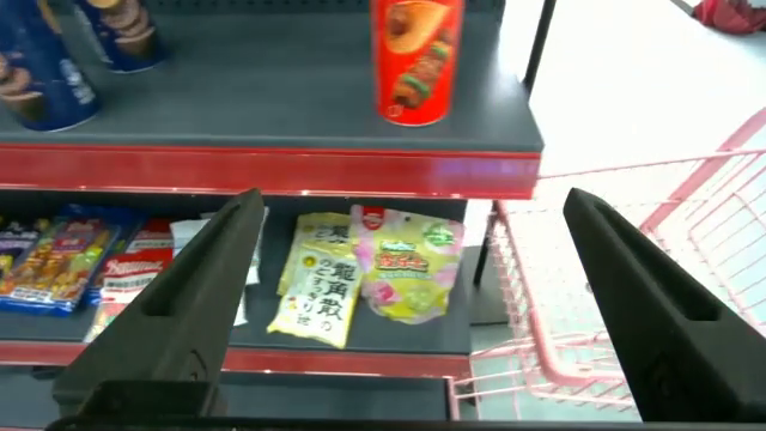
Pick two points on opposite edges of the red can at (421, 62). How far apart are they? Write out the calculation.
Actual span ~ 6.3 cm
Opposite edges: (376, 62), (456, 62)
Span in pixels = 456 - 376 = 80 px
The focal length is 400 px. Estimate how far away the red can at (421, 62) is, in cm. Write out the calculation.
Depth = focal length * actual span / span in pixels = 400 * 6.3 / 80 = 31.5 cm
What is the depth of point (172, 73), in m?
0.414
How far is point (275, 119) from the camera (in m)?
0.347
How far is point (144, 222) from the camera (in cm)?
81.1
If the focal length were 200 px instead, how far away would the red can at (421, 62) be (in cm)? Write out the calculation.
Depth = focal length * actual span / span in pixels = 200 * 6.3 / 80 = 15.8 cm
